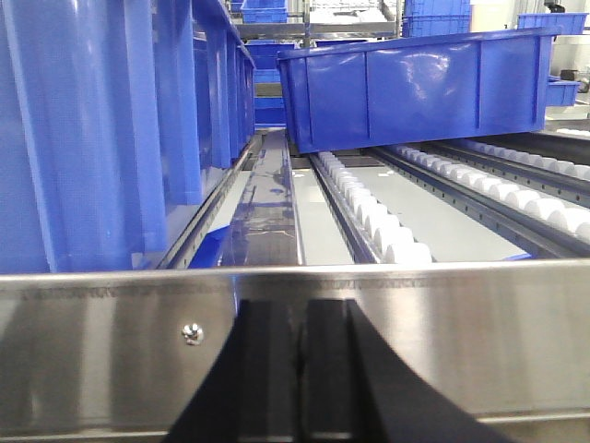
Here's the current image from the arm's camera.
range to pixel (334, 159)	27.1 in
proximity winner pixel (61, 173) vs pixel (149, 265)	Pixel (61, 173)
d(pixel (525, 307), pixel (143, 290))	5.9 in
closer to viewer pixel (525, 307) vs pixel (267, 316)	Pixel (267, 316)
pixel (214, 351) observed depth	7.3 in
